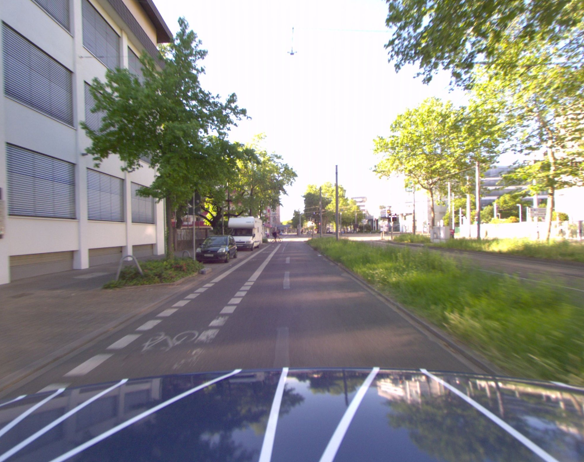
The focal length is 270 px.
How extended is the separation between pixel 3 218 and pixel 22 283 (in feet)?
7.35

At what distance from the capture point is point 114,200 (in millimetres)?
13226

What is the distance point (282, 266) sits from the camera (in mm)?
12555

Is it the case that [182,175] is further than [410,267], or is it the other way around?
[182,175]

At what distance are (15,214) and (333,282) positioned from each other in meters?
10.4

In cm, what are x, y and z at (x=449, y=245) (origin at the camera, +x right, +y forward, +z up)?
(1102, 1907, -103)

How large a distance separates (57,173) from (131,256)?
5.49 metres

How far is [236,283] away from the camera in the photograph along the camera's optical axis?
8.87m

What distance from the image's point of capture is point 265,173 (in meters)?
28.3

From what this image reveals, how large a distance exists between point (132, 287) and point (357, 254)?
8883mm

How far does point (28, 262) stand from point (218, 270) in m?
6.49

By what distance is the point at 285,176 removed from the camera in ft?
97.2

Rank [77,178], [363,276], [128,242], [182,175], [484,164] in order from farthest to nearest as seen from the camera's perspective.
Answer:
[484,164]
[128,242]
[77,178]
[182,175]
[363,276]

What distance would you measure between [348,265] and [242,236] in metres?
13.6

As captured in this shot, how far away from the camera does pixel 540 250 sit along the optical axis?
42.2 ft

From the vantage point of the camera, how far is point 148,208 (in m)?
16.4

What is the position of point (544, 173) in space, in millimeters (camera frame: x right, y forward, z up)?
(14686, 16021, 3344)

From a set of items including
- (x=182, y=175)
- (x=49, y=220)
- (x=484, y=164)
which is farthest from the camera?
(x=484, y=164)

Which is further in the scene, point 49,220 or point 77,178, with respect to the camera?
point 77,178

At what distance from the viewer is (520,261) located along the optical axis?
42.1 ft

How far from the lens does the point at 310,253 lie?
18560mm

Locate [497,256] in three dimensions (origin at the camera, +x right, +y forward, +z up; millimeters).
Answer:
(10840, 14434, -1354)

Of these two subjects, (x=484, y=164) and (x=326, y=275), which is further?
(x=484, y=164)
